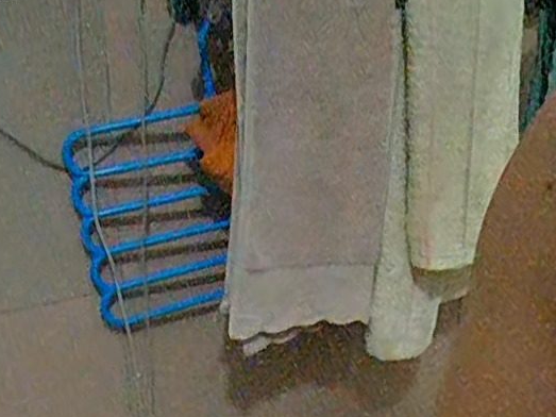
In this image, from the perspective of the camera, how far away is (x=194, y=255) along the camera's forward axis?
0.73 meters

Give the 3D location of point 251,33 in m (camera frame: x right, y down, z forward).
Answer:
(-0.022, -0.143, 0.539)

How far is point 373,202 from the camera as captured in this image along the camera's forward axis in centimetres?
67.4

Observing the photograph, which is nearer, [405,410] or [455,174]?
[455,174]

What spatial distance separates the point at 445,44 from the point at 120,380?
0.48 m

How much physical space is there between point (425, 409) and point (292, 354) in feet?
1.06

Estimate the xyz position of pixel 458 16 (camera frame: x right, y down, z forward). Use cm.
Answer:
(17.2, -18.3, 63.8)

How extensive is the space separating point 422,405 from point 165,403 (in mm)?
367

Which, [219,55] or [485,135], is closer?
[219,55]

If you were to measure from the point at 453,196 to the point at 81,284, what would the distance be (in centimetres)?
39.1

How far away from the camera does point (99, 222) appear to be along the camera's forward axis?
0.64 metres

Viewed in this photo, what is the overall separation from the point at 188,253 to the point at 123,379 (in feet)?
0.50

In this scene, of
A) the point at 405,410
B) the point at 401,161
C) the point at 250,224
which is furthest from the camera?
the point at 405,410

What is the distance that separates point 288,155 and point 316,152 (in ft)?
0.10

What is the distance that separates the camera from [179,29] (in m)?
0.63

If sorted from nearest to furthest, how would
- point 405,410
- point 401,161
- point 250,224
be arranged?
point 250,224 → point 401,161 → point 405,410

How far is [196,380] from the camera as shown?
0.76m

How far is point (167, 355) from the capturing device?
0.74 metres

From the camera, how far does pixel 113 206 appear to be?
25.30 inches

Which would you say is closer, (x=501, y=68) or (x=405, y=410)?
(x=501, y=68)

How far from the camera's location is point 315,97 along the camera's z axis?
0.60 meters

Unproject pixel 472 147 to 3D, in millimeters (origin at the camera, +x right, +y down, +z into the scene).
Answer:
(199, -63, 689)

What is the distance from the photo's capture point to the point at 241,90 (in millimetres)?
550
